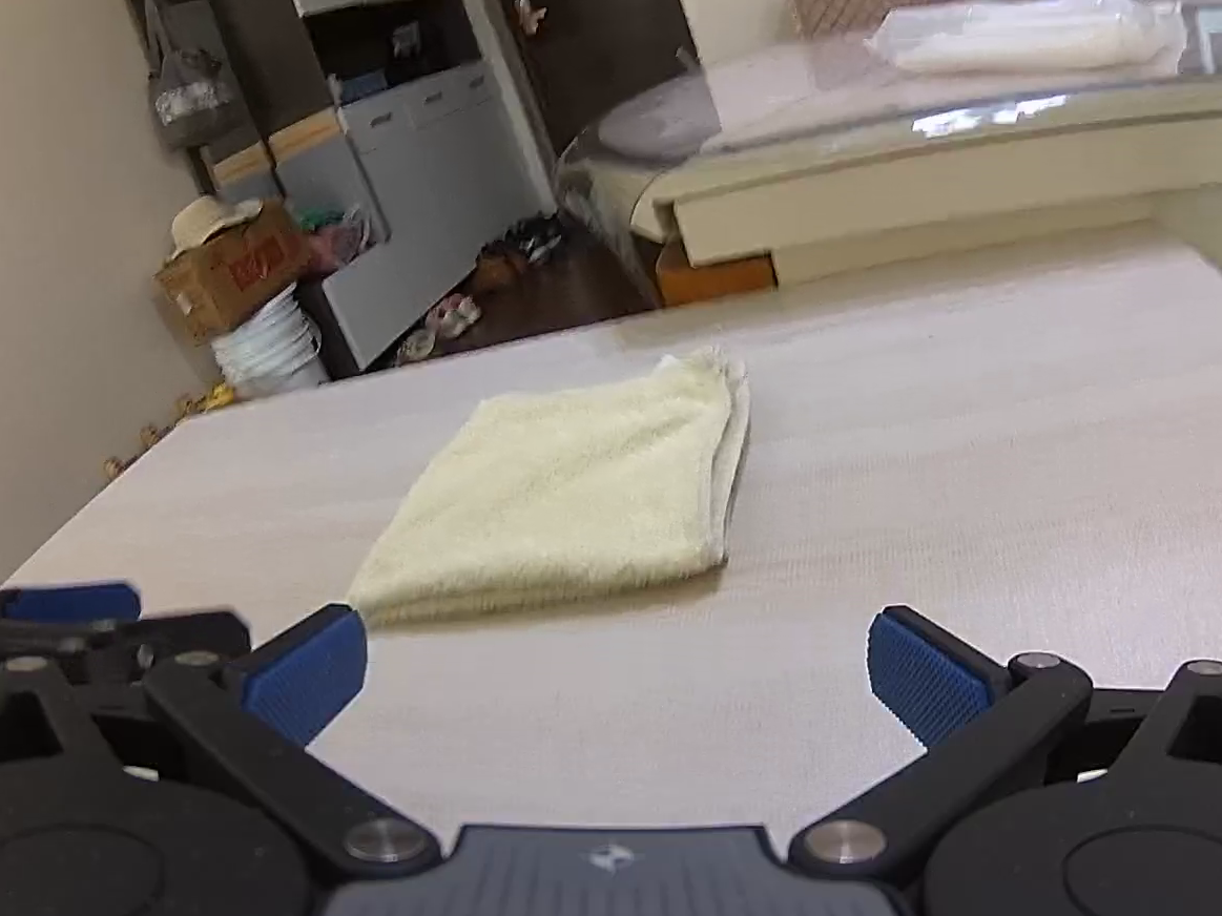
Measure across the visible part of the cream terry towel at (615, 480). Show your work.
True size: about 15.3 cm
Endpoints: (385, 530), (741, 453)
Apparent size = sqrt((741 - 385)^2 + (530 - 453)^2) = 364 px
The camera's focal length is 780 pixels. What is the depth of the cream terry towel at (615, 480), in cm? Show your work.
Depth = focal length * true size / apparent size = 780 * 15.3 / 364 = 32.8 cm
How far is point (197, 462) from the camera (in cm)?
55.0
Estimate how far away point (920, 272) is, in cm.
41.9
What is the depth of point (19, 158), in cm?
150.4
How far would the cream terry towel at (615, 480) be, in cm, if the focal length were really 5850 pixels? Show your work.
Depth = focal length * true size / apparent size = 5850 * 15.3 / 364 = 245.9 cm
